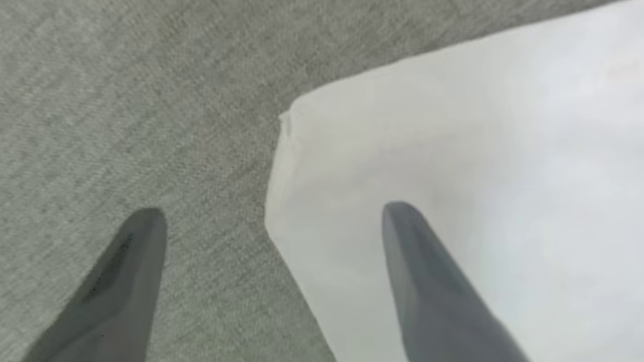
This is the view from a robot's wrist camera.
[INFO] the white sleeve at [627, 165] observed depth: 12 cm
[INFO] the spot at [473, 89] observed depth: 12 cm
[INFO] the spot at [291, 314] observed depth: 13 cm
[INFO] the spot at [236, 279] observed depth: 13 cm
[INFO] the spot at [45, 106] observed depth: 13 cm
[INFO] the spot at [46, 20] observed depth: 13 cm
